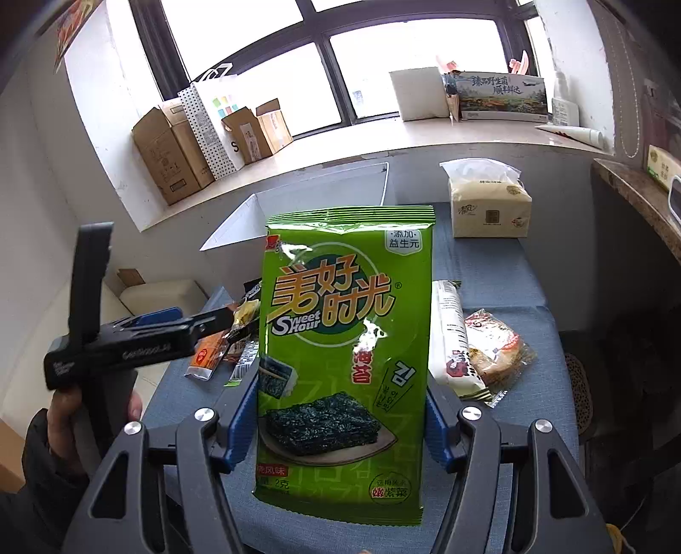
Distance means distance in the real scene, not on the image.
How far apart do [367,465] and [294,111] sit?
1184 millimetres

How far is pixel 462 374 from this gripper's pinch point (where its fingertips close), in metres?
0.102

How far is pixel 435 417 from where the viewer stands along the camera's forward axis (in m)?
0.077

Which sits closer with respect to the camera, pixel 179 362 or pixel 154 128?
pixel 179 362

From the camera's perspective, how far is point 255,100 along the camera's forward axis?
0.872 metres

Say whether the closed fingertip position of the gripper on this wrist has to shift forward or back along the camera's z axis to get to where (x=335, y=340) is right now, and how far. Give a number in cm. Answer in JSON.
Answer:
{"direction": "back", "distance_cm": 3.0}

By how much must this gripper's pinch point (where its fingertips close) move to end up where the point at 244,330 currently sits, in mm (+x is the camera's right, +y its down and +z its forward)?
(-114, 7, 176)

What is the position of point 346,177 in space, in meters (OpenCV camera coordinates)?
(0.019, -0.214, 0.447)

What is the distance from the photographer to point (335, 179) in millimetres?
452

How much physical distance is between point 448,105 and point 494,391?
0.763 m

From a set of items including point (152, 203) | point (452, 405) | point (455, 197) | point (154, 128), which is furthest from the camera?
point (152, 203)

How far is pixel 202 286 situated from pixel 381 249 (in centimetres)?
96.3

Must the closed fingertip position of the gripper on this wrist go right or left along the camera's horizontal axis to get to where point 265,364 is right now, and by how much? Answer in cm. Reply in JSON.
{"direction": "left", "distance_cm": 2.9}

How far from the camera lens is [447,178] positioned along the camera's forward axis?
0.452 metres

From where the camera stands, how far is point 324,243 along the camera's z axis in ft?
0.351

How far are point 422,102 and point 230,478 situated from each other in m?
0.970

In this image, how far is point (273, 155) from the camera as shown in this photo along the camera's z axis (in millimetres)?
801

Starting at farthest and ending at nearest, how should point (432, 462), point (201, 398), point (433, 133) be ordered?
point (433, 133) → point (201, 398) → point (432, 462)

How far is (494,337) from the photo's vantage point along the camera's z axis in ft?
0.767

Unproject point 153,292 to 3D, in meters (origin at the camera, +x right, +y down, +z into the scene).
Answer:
(-0.780, -0.011, 0.923)

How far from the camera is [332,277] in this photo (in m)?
0.104

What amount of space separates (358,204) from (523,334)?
1.193 feet

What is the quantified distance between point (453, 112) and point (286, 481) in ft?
2.742

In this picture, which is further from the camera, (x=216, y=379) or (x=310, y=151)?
(x=310, y=151)

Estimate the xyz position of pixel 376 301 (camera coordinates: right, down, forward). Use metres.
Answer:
(0.015, 0.002, 0.100)

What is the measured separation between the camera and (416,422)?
0.086 metres
